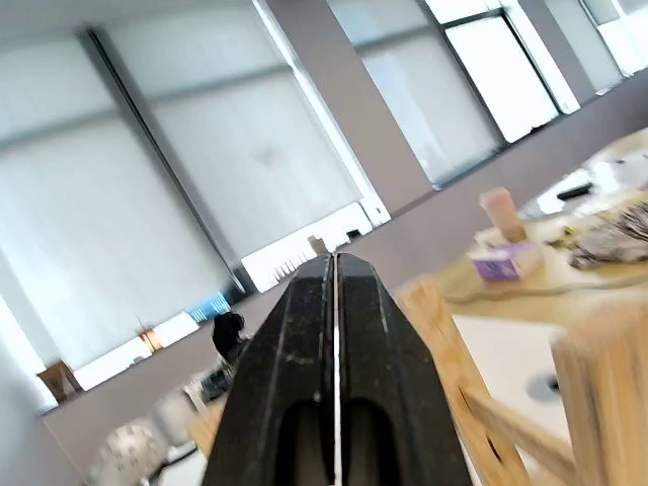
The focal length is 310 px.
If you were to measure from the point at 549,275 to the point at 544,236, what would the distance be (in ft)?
0.734

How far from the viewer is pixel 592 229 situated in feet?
2.172

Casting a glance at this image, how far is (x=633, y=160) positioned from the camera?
95.4cm

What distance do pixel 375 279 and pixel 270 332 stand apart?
27 millimetres

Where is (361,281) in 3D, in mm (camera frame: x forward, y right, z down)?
(73, 8, 7)

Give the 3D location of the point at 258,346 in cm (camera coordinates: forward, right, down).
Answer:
(6.2, -1.5, 1.9)

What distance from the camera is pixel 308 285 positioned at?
7.4 centimetres

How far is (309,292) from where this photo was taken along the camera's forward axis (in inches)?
2.81

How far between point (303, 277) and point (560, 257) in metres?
0.799

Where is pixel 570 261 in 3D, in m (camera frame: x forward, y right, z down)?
(0.649, 0.506, 0.019)

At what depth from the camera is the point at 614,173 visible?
0.939m

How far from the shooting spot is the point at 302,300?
0.228 ft

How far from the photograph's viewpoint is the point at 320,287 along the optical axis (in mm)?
72

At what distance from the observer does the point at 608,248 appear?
597mm

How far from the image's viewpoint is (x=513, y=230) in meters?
0.954
